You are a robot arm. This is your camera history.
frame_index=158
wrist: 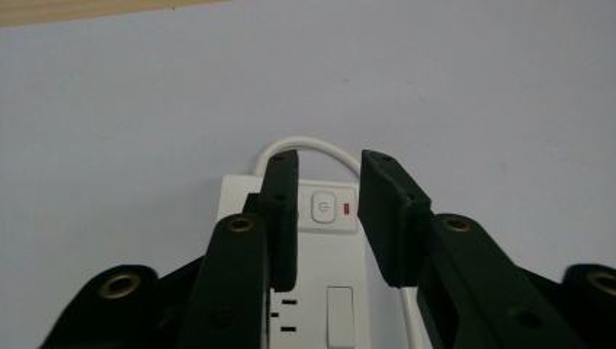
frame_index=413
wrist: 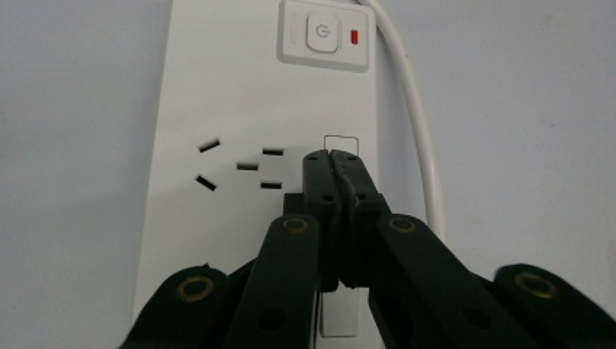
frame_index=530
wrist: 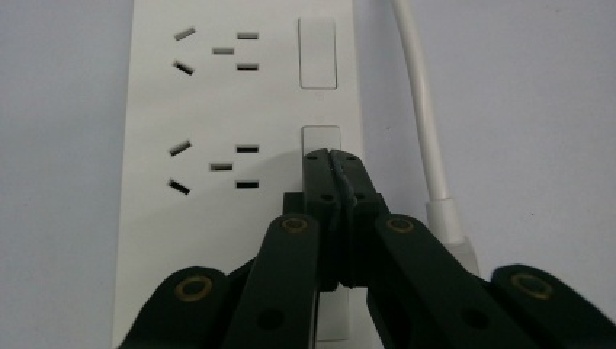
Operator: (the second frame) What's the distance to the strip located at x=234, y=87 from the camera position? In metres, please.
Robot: Its depth is about 0.121 meters.
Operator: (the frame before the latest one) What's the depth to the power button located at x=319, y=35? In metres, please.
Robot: Roughly 0.130 meters.
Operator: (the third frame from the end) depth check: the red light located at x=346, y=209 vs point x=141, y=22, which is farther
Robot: Point x=141, y=22 is further away.
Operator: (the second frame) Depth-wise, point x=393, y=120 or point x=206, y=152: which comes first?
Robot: The nearer one is point x=206, y=152.
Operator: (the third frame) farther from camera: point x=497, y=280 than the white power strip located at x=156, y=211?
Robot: No.
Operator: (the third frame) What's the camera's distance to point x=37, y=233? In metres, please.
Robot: Estimated at 0.125 meters.
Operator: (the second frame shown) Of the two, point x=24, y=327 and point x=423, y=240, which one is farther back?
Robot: I think point x=24, y=327.
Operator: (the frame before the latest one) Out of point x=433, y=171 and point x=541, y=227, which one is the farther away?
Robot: Point x=541, y=227 is more distant.
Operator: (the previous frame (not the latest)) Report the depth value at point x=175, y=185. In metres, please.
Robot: Looks like 0.110 meters.
